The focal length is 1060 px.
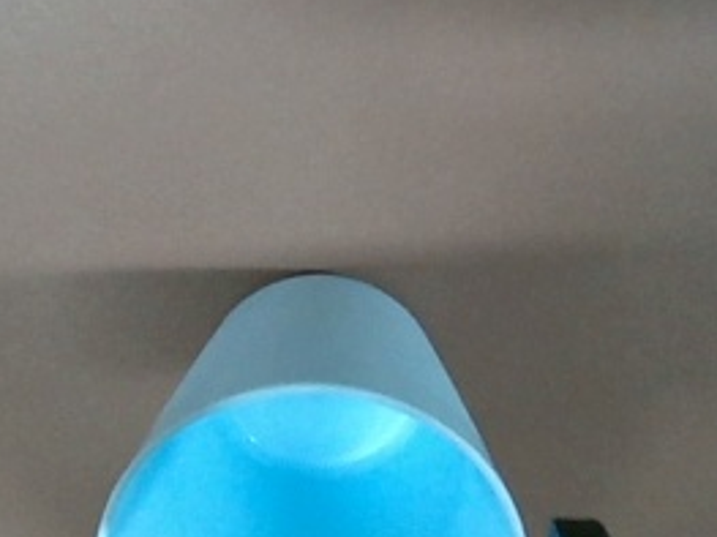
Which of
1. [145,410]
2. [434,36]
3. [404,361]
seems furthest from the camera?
[145,410]

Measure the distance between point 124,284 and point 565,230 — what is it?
0.357 feet

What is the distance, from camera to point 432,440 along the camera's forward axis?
0.862 ft

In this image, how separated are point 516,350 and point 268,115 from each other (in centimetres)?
8.5

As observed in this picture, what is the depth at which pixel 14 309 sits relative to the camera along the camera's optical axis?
0.263 metres

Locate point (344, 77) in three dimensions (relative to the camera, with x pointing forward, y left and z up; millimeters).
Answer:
(244, 3, 45)

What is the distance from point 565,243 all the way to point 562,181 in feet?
0.052

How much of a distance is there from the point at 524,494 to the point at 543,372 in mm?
35

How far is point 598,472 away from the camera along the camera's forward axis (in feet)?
0.920

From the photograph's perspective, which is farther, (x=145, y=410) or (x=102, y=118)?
(x=145, y=410)

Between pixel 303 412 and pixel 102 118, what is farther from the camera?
pixel 303 412

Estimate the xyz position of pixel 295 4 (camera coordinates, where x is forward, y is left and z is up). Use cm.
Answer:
(23.8, 1.4, 6.1)

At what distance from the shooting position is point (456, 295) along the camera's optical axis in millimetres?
263

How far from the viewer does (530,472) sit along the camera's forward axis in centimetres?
28.0

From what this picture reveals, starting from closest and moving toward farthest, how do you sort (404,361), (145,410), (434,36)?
(404,361) → (434,36) → (145,410)

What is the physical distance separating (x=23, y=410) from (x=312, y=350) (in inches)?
4.20

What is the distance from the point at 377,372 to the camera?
0.195 metres

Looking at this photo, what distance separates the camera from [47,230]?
10.07 inches

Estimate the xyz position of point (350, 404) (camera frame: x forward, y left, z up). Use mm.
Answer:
(273, 2, -34)

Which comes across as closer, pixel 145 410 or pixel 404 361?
pixel 404 361

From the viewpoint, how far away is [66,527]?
284mm

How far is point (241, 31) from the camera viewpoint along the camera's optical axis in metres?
0.240

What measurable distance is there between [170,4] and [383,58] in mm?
51
